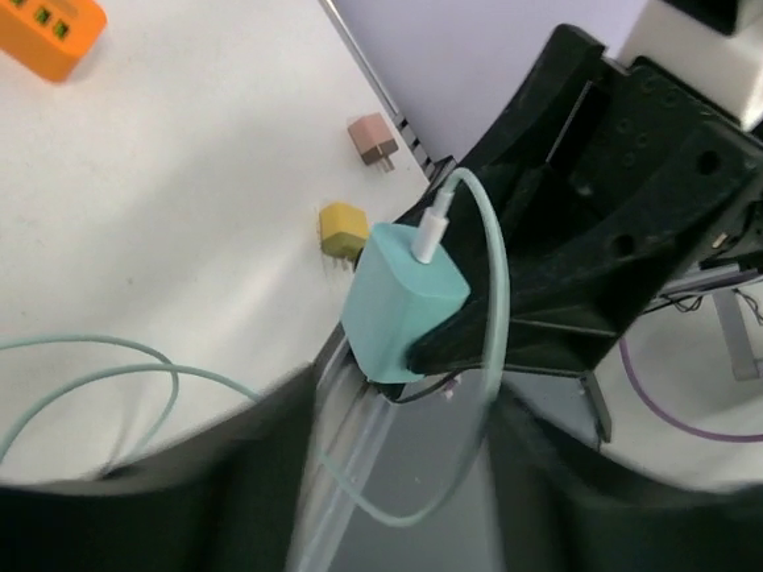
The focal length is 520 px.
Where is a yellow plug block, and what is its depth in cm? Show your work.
Pixel: (344, 227)
Opposite edges: (344, 203), (344, 257)
Apparent size = 257 - 203 = 54 px
Physical size ≈ 4.9 cm
Distance from the camera = focal length * physical size / apparent size = 520 * 4.9 / 54 = 47.2 cm
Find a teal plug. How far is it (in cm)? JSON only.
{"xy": [402, 297], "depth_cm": 16.6}
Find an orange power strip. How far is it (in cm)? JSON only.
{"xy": [48, 33], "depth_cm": 28.3}
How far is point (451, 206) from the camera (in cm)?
20.1
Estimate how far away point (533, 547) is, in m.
0.09
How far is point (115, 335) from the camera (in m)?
0.30
